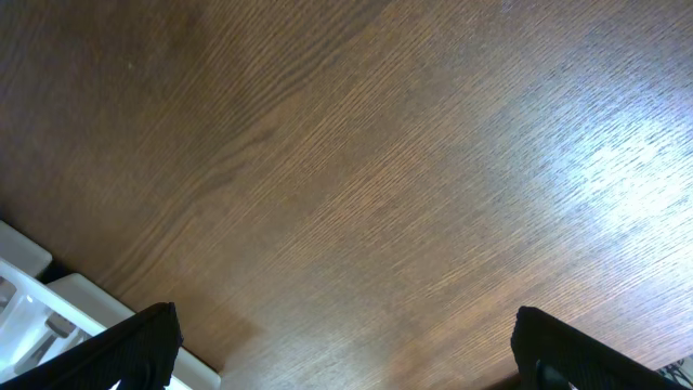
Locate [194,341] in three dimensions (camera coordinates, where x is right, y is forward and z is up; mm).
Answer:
(-153, 359, -152)

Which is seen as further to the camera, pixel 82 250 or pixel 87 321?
pixel 82 250

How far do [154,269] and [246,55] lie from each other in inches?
8.54

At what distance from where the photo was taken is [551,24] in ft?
0.705

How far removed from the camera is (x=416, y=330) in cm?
32.1

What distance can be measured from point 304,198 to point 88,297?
23.2 cm

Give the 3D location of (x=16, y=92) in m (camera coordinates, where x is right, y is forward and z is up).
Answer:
(-0.256, 0.273, 0.079)

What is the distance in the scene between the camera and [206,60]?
24.7 centimetres

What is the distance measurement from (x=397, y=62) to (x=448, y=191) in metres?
0.101

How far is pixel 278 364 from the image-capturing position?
0.358 m

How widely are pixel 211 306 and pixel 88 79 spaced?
21.8 centimetres

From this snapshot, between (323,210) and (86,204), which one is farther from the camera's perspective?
(86,204)

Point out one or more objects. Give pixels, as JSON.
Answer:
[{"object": "container", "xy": [44, 303]}]

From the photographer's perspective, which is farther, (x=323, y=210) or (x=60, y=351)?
(x=60, y=351)

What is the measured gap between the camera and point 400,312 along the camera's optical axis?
315 mm

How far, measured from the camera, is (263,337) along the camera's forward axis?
34.5 centimetres

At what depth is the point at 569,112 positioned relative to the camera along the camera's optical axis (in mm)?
233

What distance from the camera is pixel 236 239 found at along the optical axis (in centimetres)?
30.4
